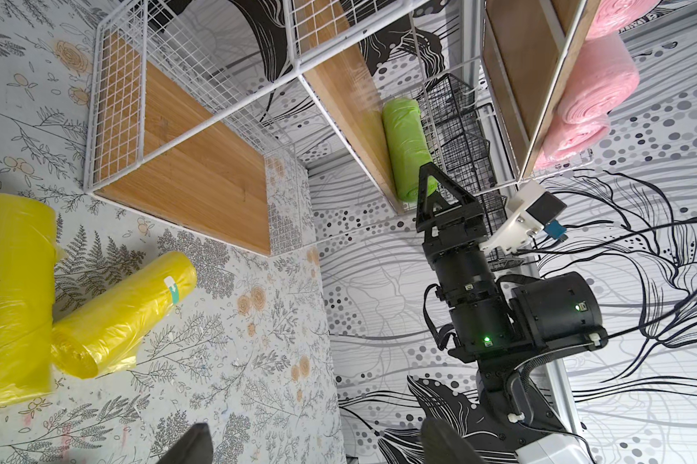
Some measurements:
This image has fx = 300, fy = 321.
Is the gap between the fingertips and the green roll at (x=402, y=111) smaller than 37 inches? yes
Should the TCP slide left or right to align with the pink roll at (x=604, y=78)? right
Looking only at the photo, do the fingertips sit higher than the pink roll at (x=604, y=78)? no
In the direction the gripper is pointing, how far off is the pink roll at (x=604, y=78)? approximately 20.4 centimeters
